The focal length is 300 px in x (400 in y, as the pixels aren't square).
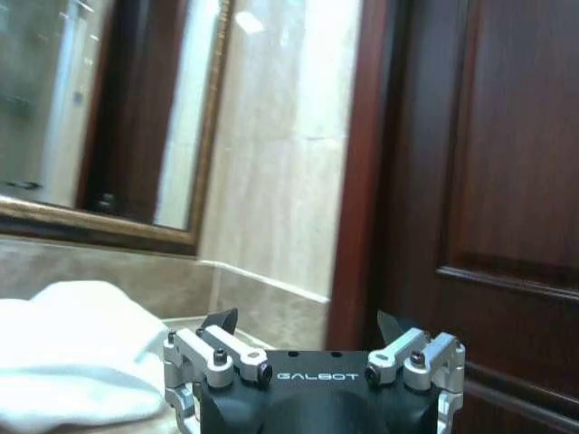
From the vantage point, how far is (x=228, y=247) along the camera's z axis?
0.796 m

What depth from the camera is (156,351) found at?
1.410ft

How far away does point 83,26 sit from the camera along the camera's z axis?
1318 mm

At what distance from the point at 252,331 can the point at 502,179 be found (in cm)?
57.8

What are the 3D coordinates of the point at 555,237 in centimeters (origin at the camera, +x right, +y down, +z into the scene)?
(46.0, 2.2, 51.8)

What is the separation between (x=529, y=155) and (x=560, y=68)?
129 millimetres

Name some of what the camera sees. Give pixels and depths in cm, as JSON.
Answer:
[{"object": "towel", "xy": [72, 353], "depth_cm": 32.6}]

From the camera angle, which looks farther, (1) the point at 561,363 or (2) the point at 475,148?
(2) the point at 475,148

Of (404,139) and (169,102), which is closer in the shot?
(404,139)

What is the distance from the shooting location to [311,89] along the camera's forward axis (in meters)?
0.725

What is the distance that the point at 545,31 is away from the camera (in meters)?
0.561

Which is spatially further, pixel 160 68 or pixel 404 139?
pixel 160 68

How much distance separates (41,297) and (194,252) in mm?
361

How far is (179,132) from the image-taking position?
956 mm

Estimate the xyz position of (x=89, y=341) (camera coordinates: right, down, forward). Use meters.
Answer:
(-0.248, 0.109, 0.355)

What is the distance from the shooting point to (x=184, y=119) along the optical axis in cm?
91.2

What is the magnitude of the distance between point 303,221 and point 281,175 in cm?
11.3

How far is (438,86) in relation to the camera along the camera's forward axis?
2.143 ft
